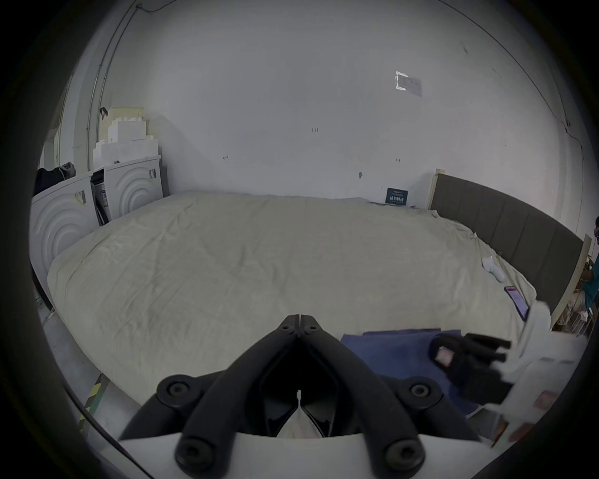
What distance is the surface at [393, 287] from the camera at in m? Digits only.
0.373

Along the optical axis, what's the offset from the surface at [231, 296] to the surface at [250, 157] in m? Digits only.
0.805

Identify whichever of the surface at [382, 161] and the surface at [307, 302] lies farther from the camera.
surface at [382, 161]

